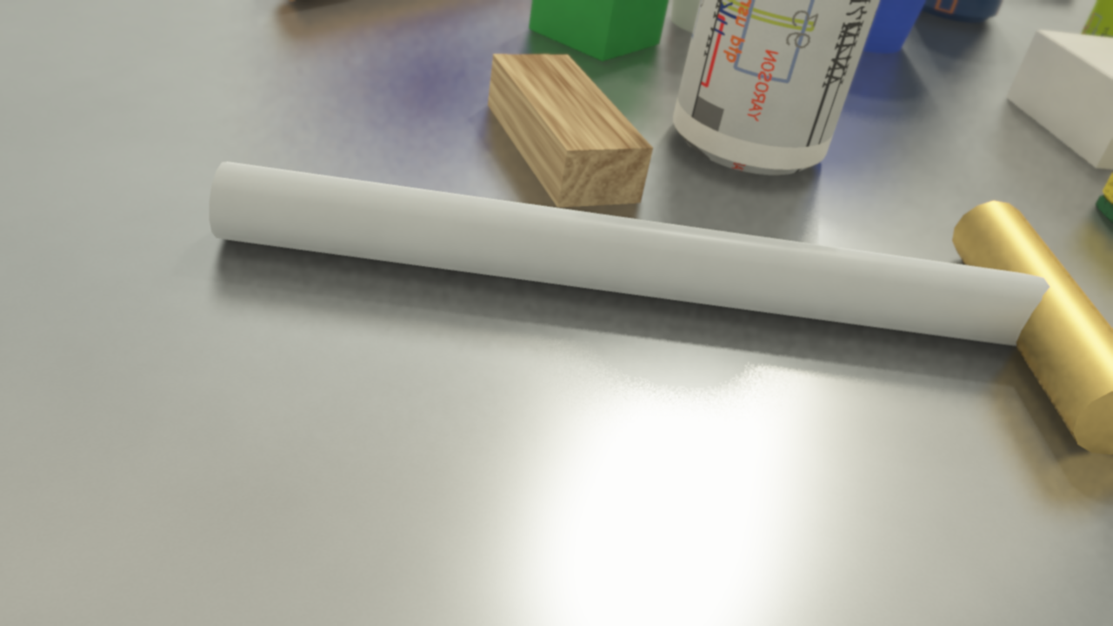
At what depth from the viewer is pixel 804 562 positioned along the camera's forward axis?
0.742 feet

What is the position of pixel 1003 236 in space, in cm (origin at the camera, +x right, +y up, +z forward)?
(16.3, 2.8, 33.4)

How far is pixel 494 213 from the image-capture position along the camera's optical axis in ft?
0.96

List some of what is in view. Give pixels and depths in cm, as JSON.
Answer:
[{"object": "hammer", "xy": [710, 269], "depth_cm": 29.5}]

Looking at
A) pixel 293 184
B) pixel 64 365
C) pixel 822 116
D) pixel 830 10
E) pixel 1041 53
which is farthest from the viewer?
pixel 1041 53

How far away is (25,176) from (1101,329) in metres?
0.36

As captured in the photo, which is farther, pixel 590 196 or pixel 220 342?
pixel 590 196

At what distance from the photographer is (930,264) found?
306 mm

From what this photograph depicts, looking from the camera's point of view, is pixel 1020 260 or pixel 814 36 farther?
pixel 814 36

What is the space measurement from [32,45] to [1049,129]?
50.7cm

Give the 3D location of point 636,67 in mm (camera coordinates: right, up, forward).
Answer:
(43, 131, 489)

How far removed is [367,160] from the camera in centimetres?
36.1

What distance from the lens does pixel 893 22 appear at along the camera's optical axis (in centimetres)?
55.8

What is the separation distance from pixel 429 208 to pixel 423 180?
2.66 inches

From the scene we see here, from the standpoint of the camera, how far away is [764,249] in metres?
0.30

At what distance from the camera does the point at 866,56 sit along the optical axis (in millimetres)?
562

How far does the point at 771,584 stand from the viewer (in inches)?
8.61

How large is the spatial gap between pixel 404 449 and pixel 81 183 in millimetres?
169
